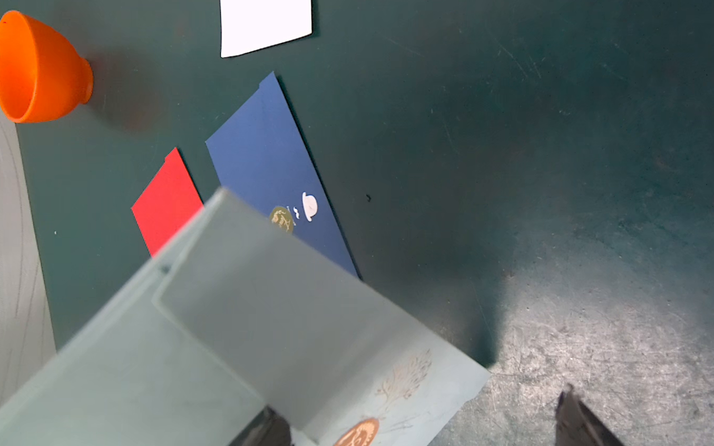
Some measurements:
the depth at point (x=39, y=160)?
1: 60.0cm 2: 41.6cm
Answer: 1
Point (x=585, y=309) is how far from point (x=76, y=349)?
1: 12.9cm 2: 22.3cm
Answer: 2
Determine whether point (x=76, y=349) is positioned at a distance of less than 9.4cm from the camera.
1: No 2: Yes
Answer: 2
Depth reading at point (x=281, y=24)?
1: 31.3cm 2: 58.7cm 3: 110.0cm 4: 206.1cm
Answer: 1
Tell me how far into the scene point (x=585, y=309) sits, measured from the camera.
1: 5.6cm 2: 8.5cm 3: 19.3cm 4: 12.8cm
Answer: 3
